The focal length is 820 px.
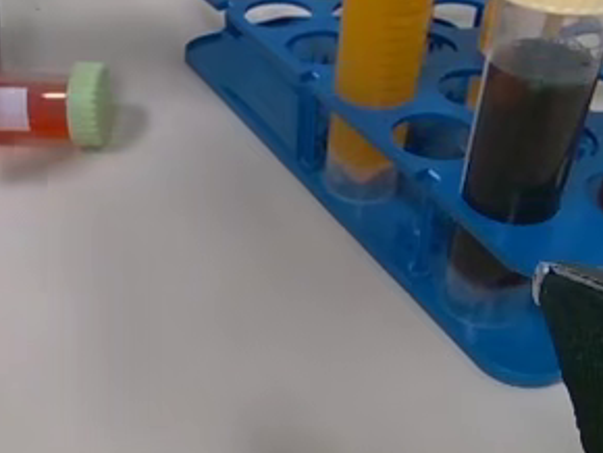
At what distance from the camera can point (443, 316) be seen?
258 millimetres

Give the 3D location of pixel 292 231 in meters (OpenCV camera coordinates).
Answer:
(-0.004, 0.002, 0.296)

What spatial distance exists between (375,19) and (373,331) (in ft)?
0.32

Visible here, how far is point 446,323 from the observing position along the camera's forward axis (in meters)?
0.26

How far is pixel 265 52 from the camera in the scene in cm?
31.4

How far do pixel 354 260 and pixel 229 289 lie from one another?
46 mm

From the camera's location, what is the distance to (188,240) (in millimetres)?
285

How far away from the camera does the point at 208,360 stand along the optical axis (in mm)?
240

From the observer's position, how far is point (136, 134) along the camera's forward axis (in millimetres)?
337

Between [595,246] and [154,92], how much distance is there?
0.20 meters

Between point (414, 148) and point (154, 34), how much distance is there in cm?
18.2

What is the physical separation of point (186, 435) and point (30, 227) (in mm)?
108

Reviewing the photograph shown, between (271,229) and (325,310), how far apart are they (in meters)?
0.04

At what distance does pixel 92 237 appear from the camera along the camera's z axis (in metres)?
0.28

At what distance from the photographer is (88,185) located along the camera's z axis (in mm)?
306

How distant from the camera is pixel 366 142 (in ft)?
0.94

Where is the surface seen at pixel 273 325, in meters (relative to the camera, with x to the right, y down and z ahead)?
(-0.009, 0.031, 0.256)

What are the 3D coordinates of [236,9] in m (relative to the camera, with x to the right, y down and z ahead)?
(-0.027, -0.087, 0.336)
